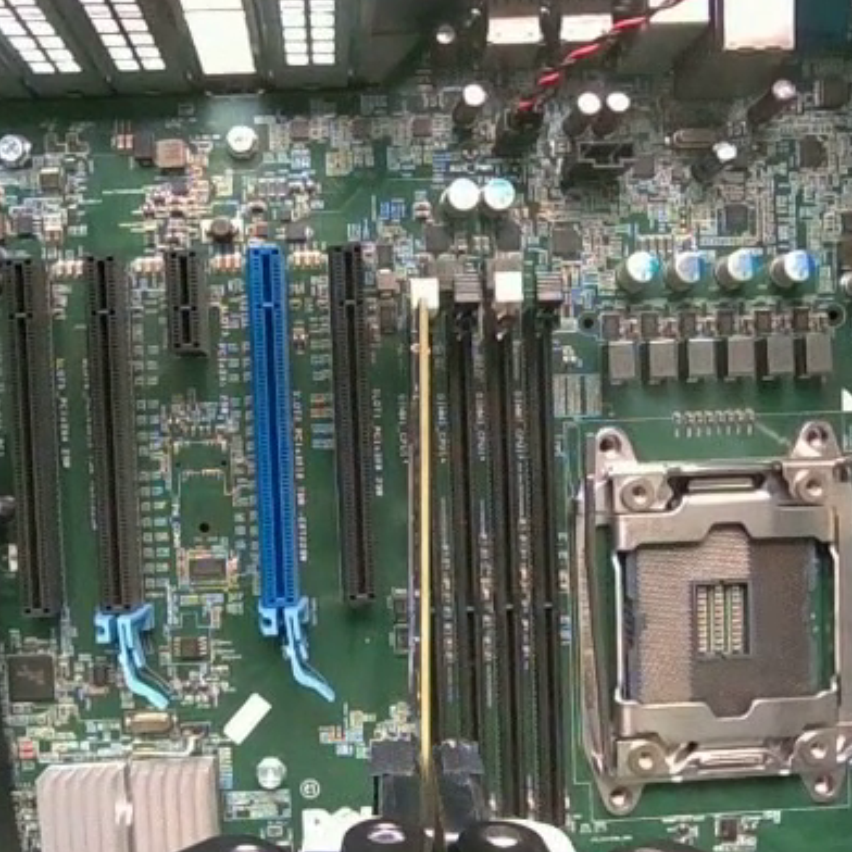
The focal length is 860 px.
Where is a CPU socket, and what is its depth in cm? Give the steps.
Position in the image: (718, 570)
Endpoints: (710, 465), (727, 777)
Size in the image = sqrt((727 - 710)^2 + (777 - 465)^2) = 312 px
Actual size: about 8.4 cm
Depth = focal length * actual size / size in the image = 860 * 8.4 / 312 = 23.2 cm
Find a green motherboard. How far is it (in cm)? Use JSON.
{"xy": [142, 185], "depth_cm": 22.2}
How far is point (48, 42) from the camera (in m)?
0.192
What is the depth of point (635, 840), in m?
0.231
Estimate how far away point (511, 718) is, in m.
0.227
